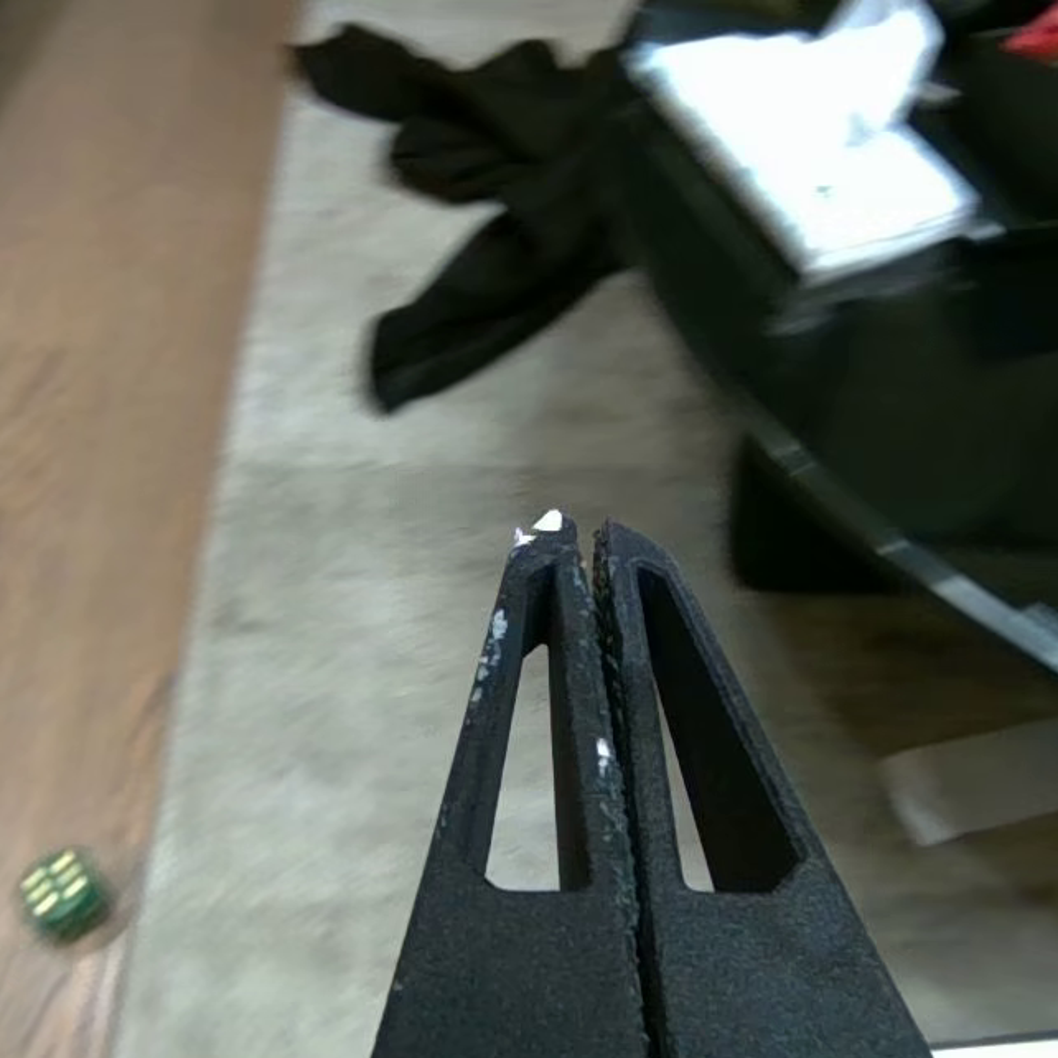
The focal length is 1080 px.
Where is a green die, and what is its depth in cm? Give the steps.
Location: (63, 895)
Edge pixels: (38, 860), (89, 933)
Span in pixels = √((89 - 38)² + (933 - 860)²) = 89 px
Physical span ≈ 6.2 cm
Distance = focal length × physical span / span in pixels = 1080 × 6.2 / 89 = 75.2 cm
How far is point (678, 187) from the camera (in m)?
0.62
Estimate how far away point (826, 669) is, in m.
0.92
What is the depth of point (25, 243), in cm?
121.7
